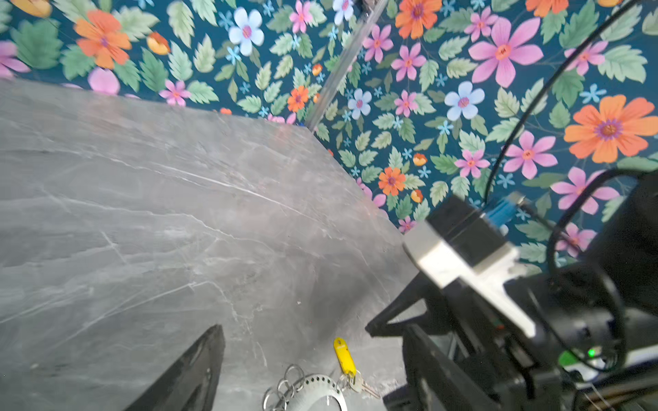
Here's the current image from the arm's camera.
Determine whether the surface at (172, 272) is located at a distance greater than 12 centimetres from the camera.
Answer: yes
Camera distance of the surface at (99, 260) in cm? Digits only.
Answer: 25
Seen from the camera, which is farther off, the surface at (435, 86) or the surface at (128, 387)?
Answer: surface at (435, 86)
